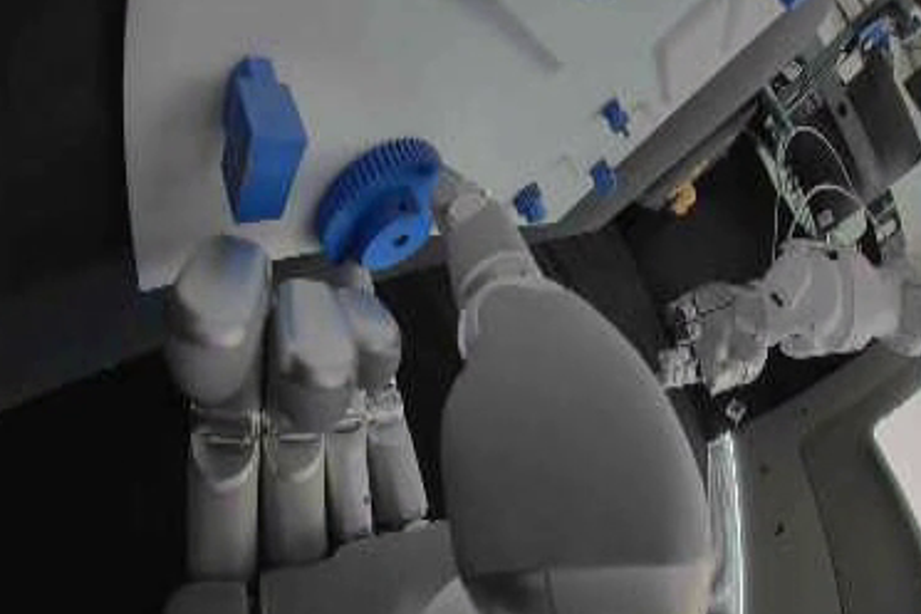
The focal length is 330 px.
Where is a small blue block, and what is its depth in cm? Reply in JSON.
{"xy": [263, 125], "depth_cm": 5.4}
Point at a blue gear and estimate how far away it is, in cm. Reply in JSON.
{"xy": [377, 211], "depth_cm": 12.7}
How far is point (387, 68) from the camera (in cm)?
8.6
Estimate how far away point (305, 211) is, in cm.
12.3
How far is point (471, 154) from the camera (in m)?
0.153
